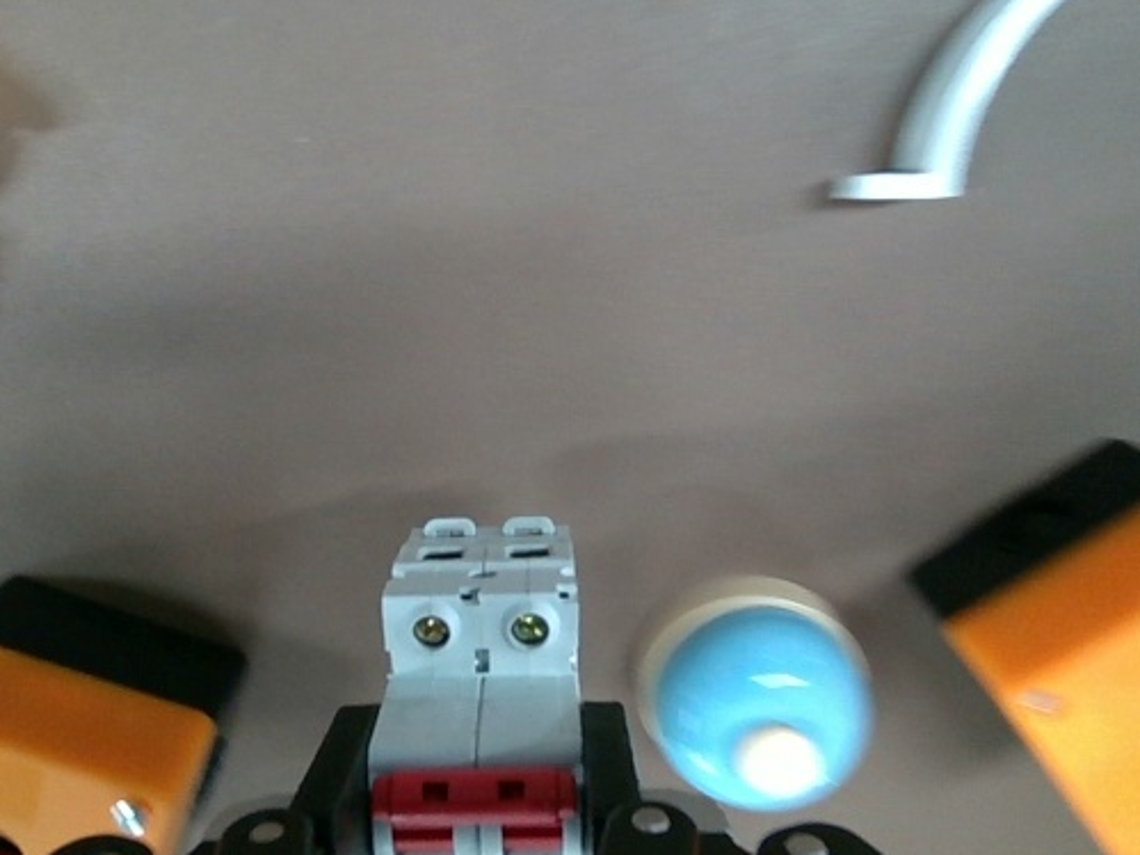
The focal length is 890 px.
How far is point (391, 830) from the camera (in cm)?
14.1
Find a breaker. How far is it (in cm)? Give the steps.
Pixel: (483, 837)
Endpoints: (372, 750), (579, 739)
Span in the image = √((579 - 372)² + (750 - 739)²) = 207 px
True span ≈ 3.4 cm
Depth = focal length × true span / span in the image = 890 × 3.4 / 207 = 14.6 cm
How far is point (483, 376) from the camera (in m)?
0.240
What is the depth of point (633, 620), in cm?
26.3
